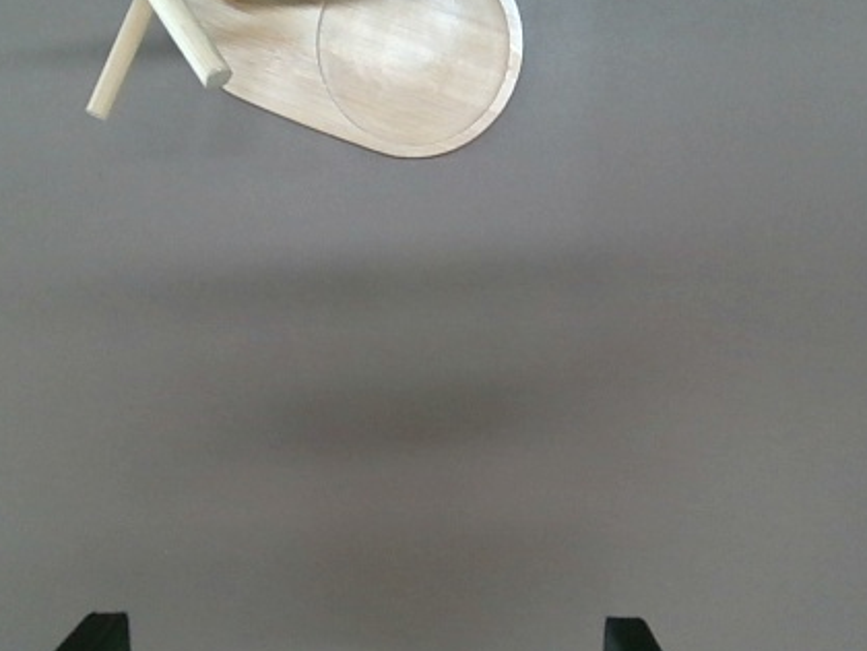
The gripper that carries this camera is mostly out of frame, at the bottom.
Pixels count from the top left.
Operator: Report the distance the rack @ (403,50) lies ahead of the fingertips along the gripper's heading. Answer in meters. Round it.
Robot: 0.35
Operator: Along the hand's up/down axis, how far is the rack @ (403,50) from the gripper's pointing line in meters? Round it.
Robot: up by 0.20
